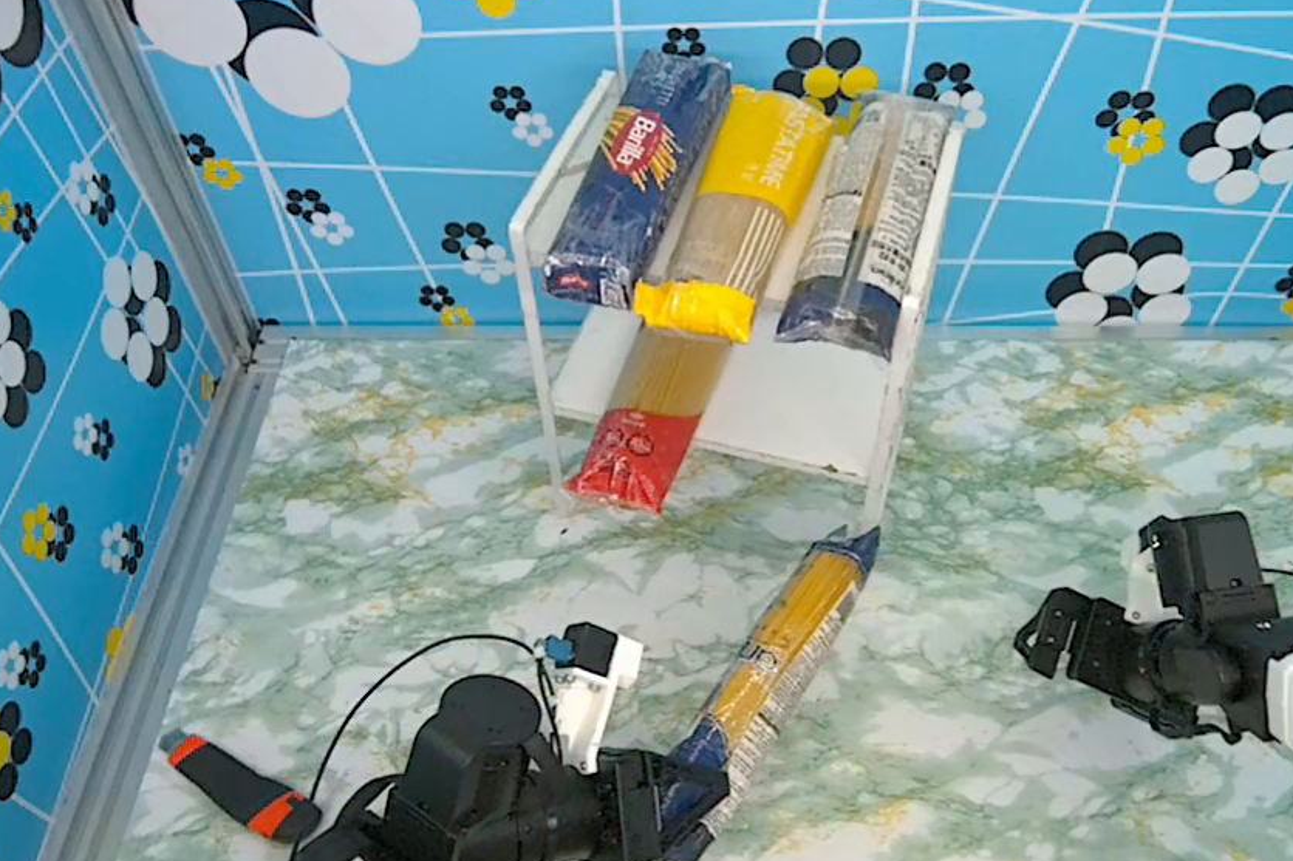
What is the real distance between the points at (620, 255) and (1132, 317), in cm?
72.4
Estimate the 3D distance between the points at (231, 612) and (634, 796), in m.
0.505
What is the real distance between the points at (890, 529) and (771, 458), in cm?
20.8
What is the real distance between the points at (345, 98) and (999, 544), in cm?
73.6
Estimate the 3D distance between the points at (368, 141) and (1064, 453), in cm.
74.1
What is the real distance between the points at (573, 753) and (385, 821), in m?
0.126
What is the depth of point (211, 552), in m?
1.069
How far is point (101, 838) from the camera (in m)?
0.909
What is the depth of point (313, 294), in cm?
123.4
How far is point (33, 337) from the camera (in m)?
0.913
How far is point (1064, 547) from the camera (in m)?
1.060
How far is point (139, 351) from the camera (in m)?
1.082
